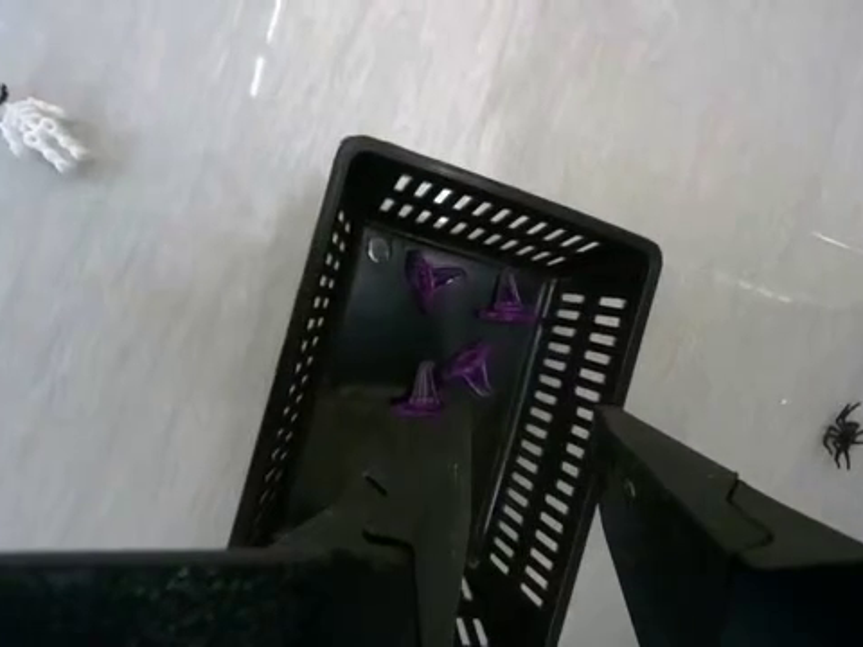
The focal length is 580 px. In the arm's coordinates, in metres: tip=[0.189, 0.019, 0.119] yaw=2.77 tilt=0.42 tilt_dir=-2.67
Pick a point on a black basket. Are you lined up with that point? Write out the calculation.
Black basket: at (441, 376)
Where the gripper would land: (420, 364)
Error right in the picture ≈ 0.009 m
Error up in the picture ≈ -0.005 m
Picture right, in the arm's axes = (cos(yaw), sin(yaw)) = (cos(2.77), sin(2.77)) = (-0.932, 0.363)
Picture up, in the arm's axes = (-sin(yaw), cos(yaw)) = (-0.363, -0.932)
Move = error right · picture right + error up · picture up = 0.009 · (-0.932, 0.363) + (-0.005) · (-0.363, -0.932) = (-0.007, 0.008) m
Target = tip + move = (0.189, 0.019) + (-0.007, 0.008) = (0.182, 0.027) m
Length of the move = √((-0.007)² + 0.008²) = 0.011 m
Lined up (within 0.02 m)? 0.011 < 0.02, so yes
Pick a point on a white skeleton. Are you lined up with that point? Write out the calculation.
White skeleton: at (27, 123)
Where the gripper would land: (420, 364)
Error right in the picture ≈ -0.125 m
Error up in the picture ≈ 0.080 m
Picture right, in the arm's axes = (cos(yaw), sin(yaw)) = (cos(2.77), sin(2.77)) = (-0.932, 0.363)
Picture up, in the arm's axes = (-sin(yaw), cos(yaw)) = (-0.363, -0.932)
Move = error right · picture right + error up · picture up = -0.125 · (-0.932, 0.363) + 0.080 · (-0.363, -0.932) = (0.087, -0.120) m
Target = tip + move = (0.189, 0.019) + (0.087, -0.120) = (0.276, -0.101) m
Length of the move = √(0.087² + (-0.120)²) = 0.148 m
Lined up (within 0.02 m)? 0.148 ≥ 0.02, so no
